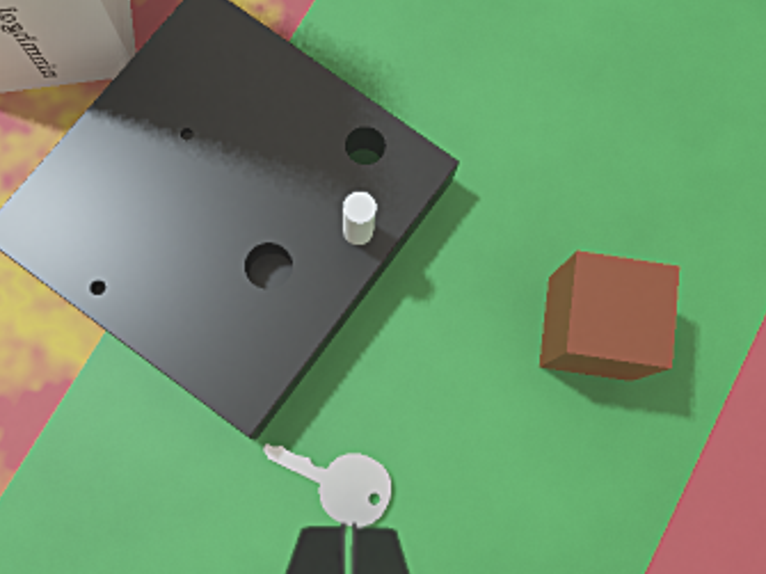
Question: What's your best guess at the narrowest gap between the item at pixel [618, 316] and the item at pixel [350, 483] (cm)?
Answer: 6.5

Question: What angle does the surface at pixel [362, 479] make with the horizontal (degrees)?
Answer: 0

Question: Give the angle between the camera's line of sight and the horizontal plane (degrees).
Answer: 76

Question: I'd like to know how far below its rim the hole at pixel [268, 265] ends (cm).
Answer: 1.2

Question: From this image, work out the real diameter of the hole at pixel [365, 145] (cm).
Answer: 1.4

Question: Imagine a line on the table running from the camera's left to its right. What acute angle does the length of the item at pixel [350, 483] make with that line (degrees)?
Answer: 25

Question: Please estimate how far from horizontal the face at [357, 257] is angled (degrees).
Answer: 1

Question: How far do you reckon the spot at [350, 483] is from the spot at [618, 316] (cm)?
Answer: 10.2

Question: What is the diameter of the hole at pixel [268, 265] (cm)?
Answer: 1.6

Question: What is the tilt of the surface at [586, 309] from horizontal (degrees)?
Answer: 0

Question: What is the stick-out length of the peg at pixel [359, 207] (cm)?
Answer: 2.3

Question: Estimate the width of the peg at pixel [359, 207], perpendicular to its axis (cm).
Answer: 1.0

